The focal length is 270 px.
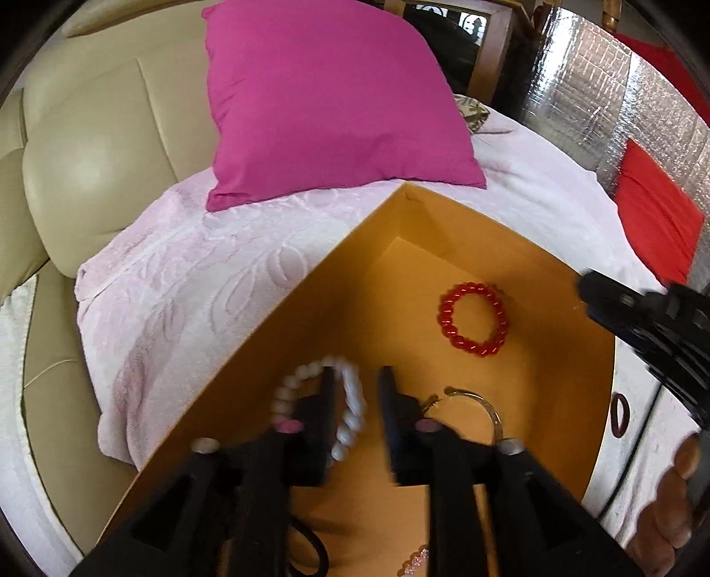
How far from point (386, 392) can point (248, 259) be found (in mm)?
176

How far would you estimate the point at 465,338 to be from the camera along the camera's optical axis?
7.19 inches

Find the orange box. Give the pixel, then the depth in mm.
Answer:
(310, 284), 148 mm

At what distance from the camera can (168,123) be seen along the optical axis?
0.224m

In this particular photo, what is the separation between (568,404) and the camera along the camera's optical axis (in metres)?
0.144

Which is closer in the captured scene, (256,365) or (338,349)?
(256,365)

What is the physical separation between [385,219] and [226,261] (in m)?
0.141

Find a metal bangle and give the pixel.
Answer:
(486, 406)

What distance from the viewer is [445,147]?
0.303m

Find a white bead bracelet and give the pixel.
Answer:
[350,408]

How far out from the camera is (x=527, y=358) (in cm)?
17.8

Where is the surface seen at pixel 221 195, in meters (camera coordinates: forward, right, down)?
(0.257, -0.147, -0.120)

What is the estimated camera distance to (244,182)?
0.802 ft

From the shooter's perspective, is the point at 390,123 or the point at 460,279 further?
the point at 390,123

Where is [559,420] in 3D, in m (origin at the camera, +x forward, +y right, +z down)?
(0.143, 0.149, 0.084)

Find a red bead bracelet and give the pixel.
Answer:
[472,319]

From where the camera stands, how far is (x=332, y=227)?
0.255 metres

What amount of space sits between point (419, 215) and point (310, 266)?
0.099 meters

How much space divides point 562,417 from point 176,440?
0.241 m

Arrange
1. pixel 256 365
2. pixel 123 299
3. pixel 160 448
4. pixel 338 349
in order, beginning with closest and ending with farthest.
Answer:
pixel 160 448 < pixel 256 365 < pixel 338 349 < pixel 123 299

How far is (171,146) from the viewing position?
0.789 ft
